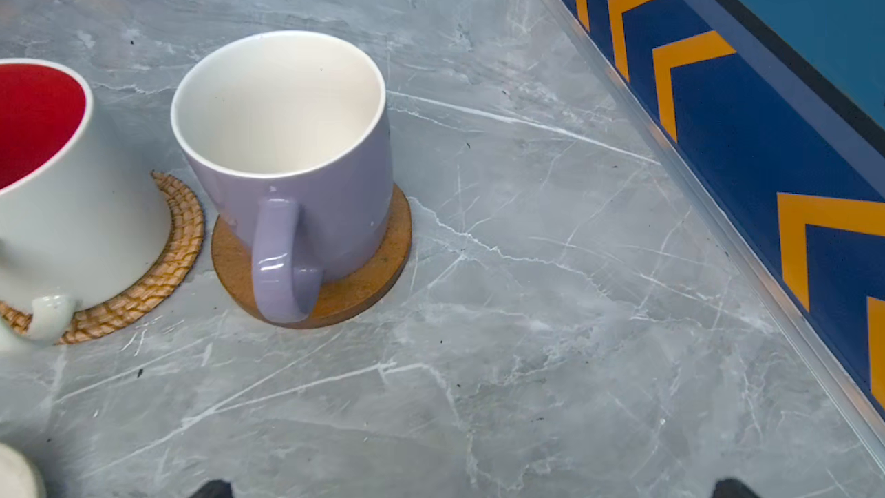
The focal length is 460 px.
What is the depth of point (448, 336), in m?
0.25
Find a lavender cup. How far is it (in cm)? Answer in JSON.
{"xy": [281, 126], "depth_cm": 24.4}
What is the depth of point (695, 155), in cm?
39.9
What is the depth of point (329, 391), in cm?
22.9
